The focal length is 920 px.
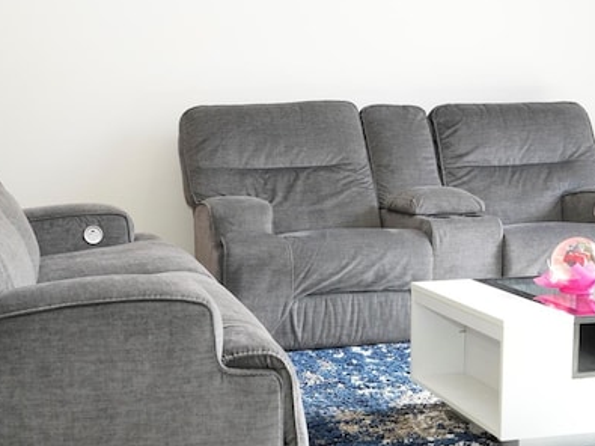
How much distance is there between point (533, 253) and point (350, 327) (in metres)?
0.82

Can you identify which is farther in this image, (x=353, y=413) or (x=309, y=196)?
(x=309, y=196)

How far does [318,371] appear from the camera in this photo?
3.14m

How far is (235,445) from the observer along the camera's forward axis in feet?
5.56

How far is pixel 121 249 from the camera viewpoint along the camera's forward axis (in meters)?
3.12

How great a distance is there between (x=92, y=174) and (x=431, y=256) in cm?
176

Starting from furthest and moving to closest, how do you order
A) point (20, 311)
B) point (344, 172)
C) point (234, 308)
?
point (344, 172) > point (234, 308) > point (20, 311)

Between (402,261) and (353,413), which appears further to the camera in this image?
(402,261)

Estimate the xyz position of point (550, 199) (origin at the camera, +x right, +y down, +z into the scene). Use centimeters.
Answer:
(120, -11, 438)

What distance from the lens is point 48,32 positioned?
4.27 meters

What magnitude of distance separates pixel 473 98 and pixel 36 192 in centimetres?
228

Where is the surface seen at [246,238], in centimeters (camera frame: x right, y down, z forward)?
(-19, 6, 340)

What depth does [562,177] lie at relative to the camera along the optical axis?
4.42 meters

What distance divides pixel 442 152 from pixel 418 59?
66 cm

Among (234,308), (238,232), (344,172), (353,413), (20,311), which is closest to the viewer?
(20,311)

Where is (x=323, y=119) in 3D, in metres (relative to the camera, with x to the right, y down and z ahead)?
(0.12, -0.47, 4.17)

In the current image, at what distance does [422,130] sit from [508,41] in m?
0.92

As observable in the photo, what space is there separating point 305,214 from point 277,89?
0.86 metres

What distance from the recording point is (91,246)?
10.9 ft

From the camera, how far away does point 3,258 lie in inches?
75.1

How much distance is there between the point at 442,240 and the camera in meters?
3.58

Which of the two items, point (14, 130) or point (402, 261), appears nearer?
point (402, 261)

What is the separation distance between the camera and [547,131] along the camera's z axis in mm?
4478
